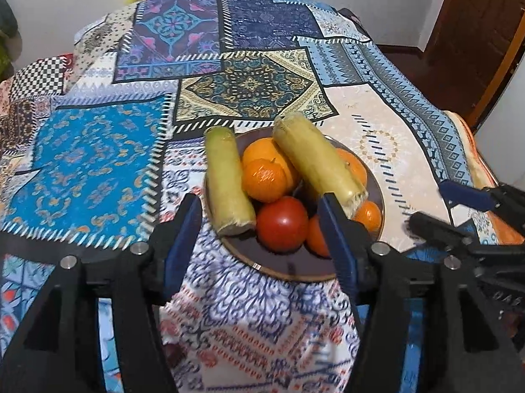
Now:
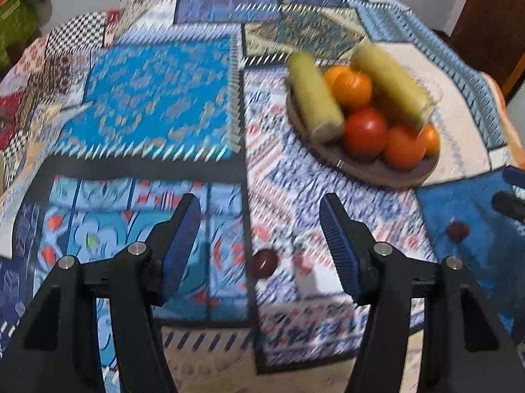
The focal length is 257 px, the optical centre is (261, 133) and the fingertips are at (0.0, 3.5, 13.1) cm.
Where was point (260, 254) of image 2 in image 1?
[167, 347]
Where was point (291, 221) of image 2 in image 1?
[198, 317]
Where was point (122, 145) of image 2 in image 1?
[54, 230]
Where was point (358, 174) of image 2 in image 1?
[269, 272]
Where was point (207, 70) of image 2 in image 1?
[134, 144]
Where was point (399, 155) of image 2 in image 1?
[322, 247]
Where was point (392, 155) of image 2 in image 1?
[315, 245]
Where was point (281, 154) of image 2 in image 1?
[195, 245]
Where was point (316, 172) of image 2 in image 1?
[227, 268]
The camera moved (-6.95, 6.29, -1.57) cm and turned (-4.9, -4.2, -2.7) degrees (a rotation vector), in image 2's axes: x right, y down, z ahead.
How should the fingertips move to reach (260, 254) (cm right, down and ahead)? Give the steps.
In image 1: (167, 347)
Lens distortion: too large to triangulate
Estimated depth ~ 16.3 cm
Right of the camera ~ -0.1 cm
Down from the camera ~ 8.3 cm
Offset = (right, down, depth) - fingertips = (-0.1, 8.3, 16.3) - (0.0, 3.5, 13.1) = (-0.1, 4.8, 3.2) cm
Between the fingers? no
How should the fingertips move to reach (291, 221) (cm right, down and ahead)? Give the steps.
In image 1: (198, 317)
Lens distortion: too large to triangulate
Estimated depth ~ 19.6 cm
Right of the camera ~ 2.4 cm
Down from the camera ~ 7.0 cm
Offset = (right, down, depth) - fingertips = (2.4, 7.0, 19.6) - (0.0, 3.5, 13.1) = (2.4, 3.5, 6.5) cm
Between the fingers? no
